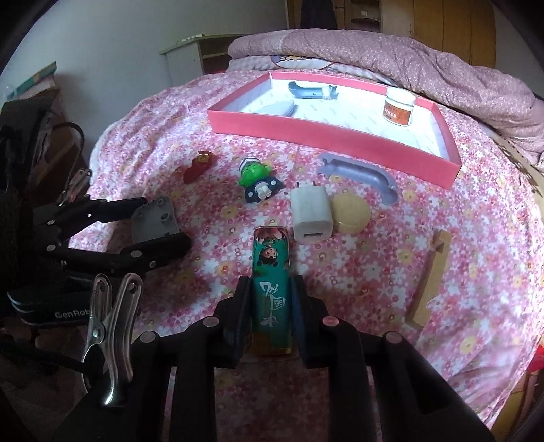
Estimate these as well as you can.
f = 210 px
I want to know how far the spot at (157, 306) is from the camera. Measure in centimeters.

12.5 centimeters

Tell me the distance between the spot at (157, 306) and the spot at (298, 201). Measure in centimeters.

12.3 centimeters

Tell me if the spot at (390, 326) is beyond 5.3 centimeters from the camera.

yes

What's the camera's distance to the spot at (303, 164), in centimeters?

18.6 centimeters

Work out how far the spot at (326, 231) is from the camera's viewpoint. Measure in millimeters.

134 millimeters

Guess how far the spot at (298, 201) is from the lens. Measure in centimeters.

13.4 centimeters

